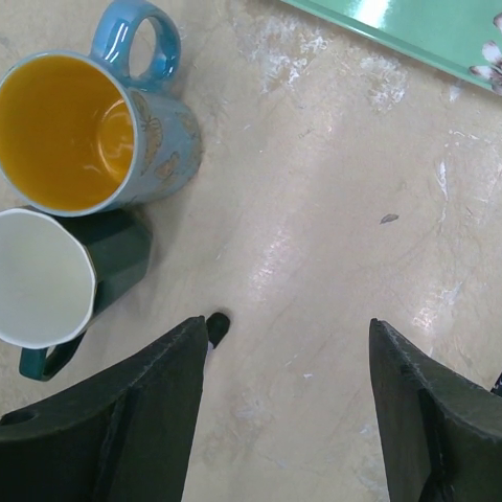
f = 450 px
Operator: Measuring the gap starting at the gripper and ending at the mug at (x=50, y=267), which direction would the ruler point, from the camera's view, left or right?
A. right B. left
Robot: B
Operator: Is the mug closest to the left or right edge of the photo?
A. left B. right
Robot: A
